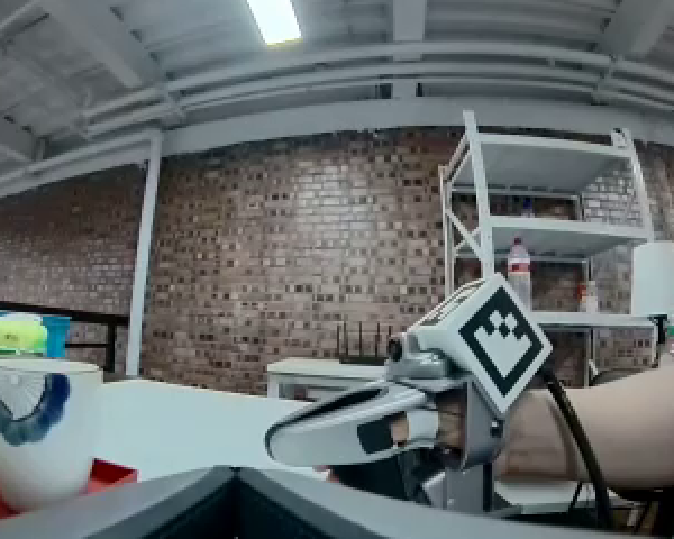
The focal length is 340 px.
Camera-to-spot at pixel <52, 59> range (m)? Format: JSON
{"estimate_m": 1.87}
How far is the flat red tray from me, looking through this camera (m)? Format: JSON
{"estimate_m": 0.19}
Guess how far the spot at pixel <454, 102> is from the lens. (in m) Format: JSON
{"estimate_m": 2.53}
